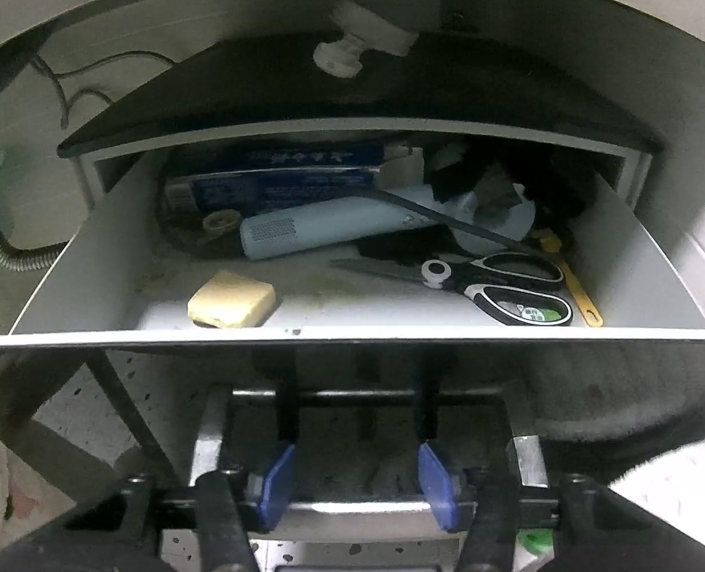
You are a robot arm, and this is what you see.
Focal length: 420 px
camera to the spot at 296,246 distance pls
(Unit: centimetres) approximately 34.7 centimetres
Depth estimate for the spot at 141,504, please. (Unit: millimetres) approximately 70 millimetres
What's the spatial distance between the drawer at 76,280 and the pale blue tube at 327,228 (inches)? approximately 7.8 inches
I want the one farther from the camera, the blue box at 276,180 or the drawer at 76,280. the blue box
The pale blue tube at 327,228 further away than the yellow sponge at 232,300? yep
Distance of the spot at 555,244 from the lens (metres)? approximately 0.349 metres
